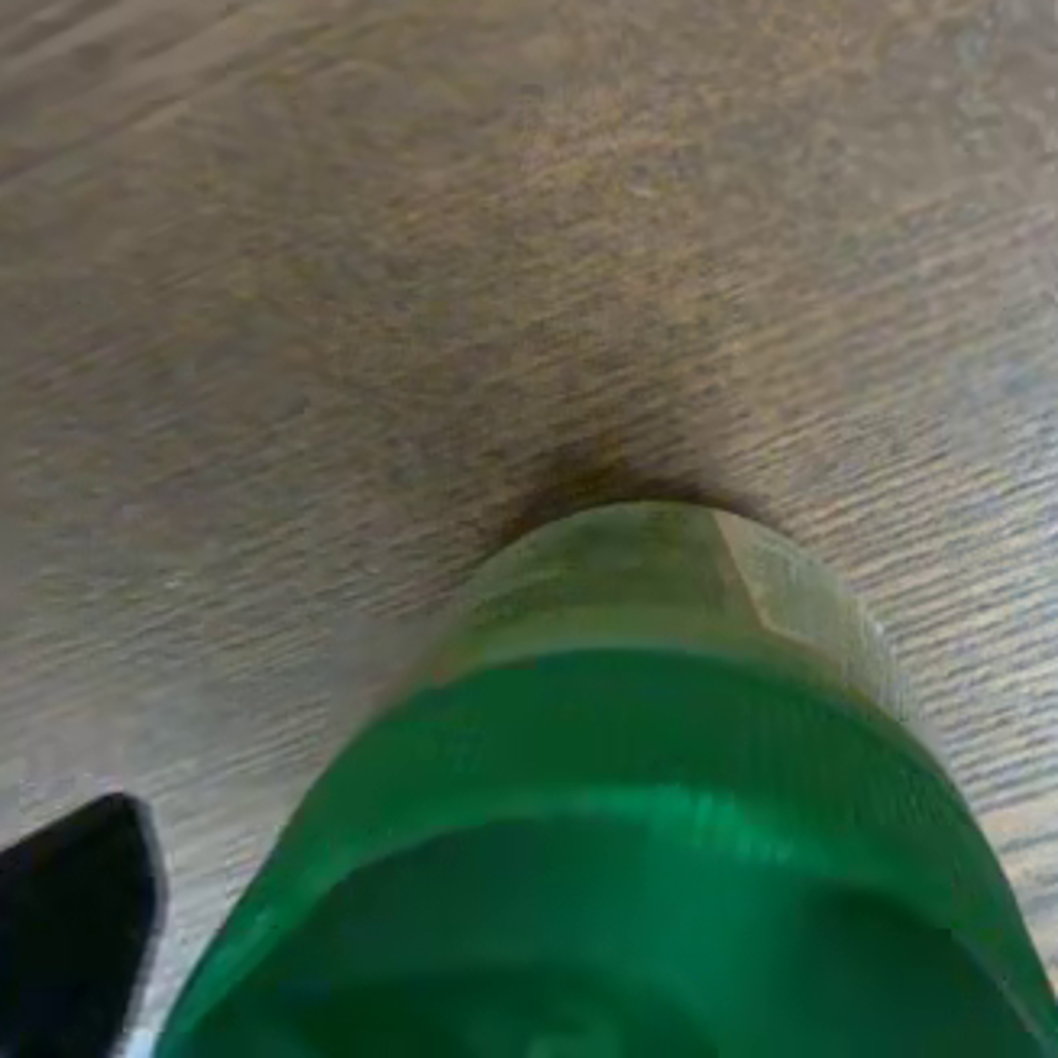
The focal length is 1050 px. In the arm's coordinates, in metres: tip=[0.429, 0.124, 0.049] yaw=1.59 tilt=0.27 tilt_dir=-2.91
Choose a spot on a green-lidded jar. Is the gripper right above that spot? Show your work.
Green-lidded jar: pixel (629, 859)
Spot straight below the gripper: (655, 654)
Error right in the picture ≈ 0.001 m
Error up in the picture ≈ 0.014 m (measured parallel to the ground, though from here the point appears below the landing spot)
Picture right, in the arm's axes = (cos(yaw), sin(yaw)) = (cos(1.59), sin(1.59)) = (-0.019, 1.000)
Picture up, in the arm's axes = (-sin(yaw), cos(yaw)) = (-1.000, -0.019)
Move = error right × picture right + error up × picture up = 0.001 × (-0.019, 1.000) + 0.014 × (-1.000, -0.019) = (-0.014, 0.001) m
New position = tip + move = (0.429, 0.124) + (-0.014, 0.001) = (0.415, 0.125) m
Length of the move = √((-0.014)² + 0.001²) = 0.014 m
Lined up (within 0.02 m)? 0.014 < 0.02, so yes
